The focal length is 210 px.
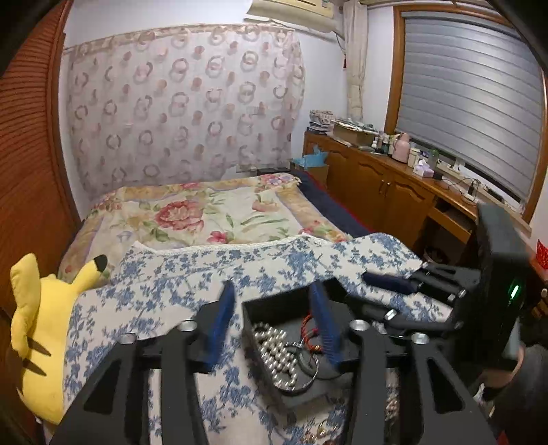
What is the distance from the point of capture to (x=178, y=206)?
1.04m

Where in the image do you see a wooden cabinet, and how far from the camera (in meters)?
(394, 188), 1.287 meters

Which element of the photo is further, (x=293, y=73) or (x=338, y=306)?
(x=293, y=73)

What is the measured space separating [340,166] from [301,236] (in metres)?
1.20

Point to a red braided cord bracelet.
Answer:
[307,323]

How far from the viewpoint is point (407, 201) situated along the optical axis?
1.21 m

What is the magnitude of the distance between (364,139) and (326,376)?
5.928 ft

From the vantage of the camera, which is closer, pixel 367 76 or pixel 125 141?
pixel 125 141

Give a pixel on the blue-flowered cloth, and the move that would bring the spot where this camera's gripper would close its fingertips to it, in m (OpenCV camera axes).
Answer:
(192, 274), offset (-0.132, 0.033, 0.191)

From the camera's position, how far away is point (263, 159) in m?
2.08

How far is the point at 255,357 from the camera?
22.2cm

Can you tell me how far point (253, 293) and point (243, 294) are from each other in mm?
15

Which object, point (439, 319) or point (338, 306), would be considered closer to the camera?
point (338, 306)

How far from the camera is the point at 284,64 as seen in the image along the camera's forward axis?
5.113 ft

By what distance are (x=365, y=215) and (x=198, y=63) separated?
6.401 feet

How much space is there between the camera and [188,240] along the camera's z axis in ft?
2.69

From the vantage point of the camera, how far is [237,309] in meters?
0.28

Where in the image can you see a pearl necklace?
[277,356]

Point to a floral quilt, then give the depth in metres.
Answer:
[206,212], 1.015 metres

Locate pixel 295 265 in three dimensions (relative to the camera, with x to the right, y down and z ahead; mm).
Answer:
(37, 55, 360)

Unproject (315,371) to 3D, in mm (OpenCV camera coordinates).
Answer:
(49, 161, 204)

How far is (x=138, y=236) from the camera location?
791mm

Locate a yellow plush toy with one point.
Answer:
(41,325)
